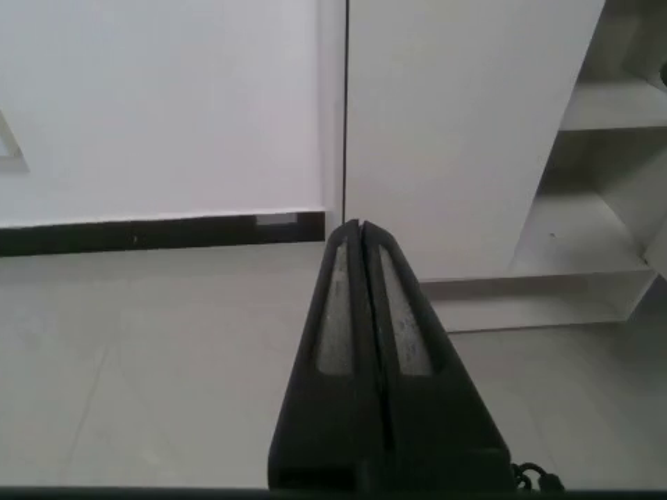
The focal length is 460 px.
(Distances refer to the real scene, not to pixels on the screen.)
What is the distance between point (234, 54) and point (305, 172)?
0.660 ft

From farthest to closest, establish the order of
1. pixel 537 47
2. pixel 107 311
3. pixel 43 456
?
pixel 107 311 > pixel 43 456 > pixel 537 47

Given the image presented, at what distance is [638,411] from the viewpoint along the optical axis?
583 millimetres

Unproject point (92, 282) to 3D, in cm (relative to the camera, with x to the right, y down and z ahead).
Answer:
(-38.9, 5.3, 70.8)

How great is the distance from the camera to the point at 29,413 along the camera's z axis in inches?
21.89

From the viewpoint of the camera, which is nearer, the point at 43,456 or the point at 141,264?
the point at 43,456

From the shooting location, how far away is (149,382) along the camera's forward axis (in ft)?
1.94

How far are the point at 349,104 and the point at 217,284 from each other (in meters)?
0.41

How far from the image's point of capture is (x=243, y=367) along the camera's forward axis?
2.010ft

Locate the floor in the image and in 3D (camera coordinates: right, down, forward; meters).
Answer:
(89, 403), at (-0.317, 0.199, 0.567)

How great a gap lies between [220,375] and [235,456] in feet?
0.37

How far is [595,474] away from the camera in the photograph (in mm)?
520

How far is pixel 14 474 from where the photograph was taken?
0.50 metres

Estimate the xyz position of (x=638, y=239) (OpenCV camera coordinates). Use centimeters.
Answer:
(40.5, -1.4, 60.5)

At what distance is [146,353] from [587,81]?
70.9 cm

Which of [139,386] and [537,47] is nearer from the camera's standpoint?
[537,47]

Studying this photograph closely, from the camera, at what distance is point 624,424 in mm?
569

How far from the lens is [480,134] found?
450 millimetres
